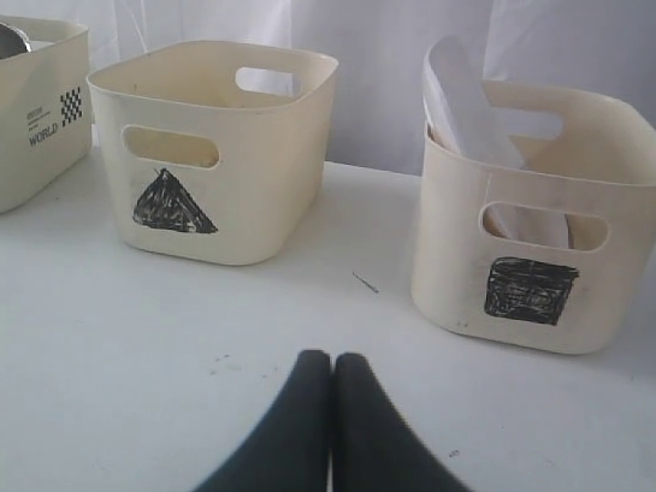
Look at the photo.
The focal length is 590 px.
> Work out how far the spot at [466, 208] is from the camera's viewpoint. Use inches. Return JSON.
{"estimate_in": 16.5}
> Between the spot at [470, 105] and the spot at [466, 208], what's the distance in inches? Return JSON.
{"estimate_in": 3.8}
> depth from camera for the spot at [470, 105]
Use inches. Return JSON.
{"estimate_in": 18.2}
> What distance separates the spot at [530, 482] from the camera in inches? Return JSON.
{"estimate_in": 13.6}
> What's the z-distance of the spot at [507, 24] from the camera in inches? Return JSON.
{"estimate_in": 27.7}
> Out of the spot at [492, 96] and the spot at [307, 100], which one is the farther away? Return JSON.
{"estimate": "spot at [492, 96]"}
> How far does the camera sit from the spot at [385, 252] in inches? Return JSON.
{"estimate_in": 23.0}
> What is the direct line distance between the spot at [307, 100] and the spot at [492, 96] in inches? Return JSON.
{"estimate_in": 8.2}
